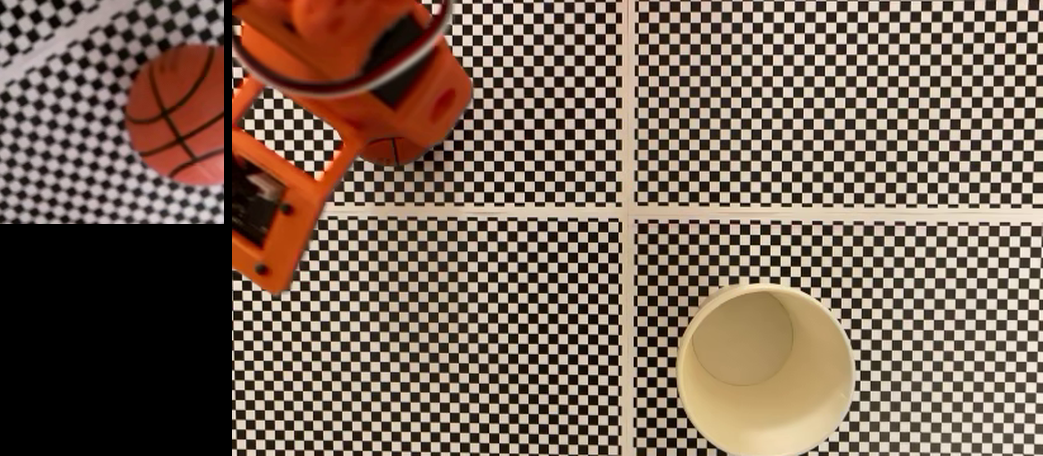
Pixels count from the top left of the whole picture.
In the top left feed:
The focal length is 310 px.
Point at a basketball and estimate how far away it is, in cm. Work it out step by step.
Location: (202, 113)
Edges: (201, 45), (201, 184)
Apparent size = 184 - 45 = 139 px
True size ~ 5.7 cm
Depth = focal length * true size / apparent size = 310 * 5.7 / 139 = 12.7 cm
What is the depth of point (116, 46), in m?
0.17
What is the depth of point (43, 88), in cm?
18.2
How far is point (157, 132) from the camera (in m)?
0.13
